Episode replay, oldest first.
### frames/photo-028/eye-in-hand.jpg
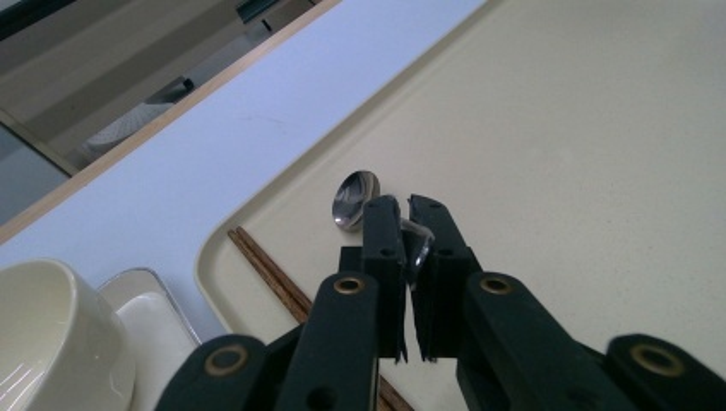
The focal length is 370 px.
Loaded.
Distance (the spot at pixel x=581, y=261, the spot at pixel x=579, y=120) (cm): 9.7
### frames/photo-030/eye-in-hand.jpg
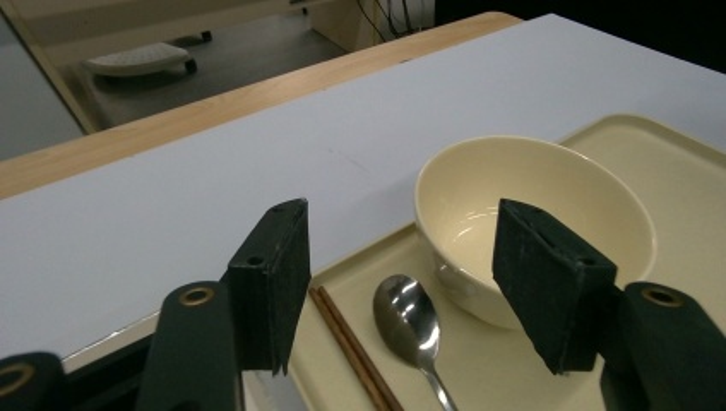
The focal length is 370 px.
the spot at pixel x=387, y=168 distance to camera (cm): 31.7
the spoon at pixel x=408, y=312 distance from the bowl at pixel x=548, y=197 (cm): 12.2
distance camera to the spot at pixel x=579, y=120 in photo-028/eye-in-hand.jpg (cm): 22.0
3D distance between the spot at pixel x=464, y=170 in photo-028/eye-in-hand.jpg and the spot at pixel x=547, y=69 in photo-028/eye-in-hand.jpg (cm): 10.7
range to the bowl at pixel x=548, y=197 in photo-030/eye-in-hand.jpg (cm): 24.2
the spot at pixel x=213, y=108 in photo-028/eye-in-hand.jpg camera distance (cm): 38.6
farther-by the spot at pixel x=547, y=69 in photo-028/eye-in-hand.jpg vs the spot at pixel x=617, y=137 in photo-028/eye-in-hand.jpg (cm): 5.6
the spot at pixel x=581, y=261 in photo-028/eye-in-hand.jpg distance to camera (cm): 16.7
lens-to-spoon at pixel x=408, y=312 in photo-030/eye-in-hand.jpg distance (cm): 20.3
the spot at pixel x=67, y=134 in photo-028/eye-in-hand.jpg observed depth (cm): 116.2
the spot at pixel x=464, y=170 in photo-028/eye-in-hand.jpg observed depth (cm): 22.3
